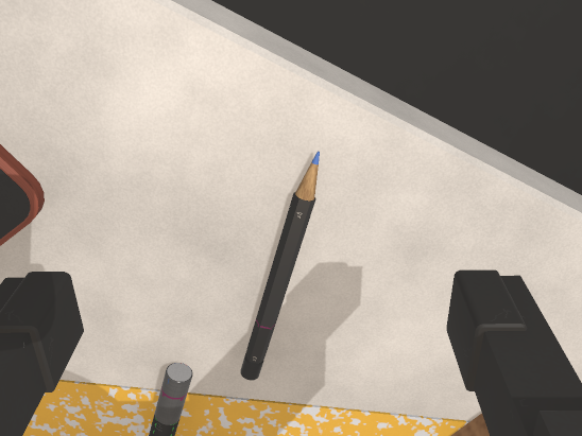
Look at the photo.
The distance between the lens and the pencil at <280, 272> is 201 millimeters.
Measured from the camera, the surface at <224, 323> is 222 millimeters away.
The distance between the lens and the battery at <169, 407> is 228 millimeters.
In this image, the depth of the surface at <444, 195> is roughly 193 millimeters.
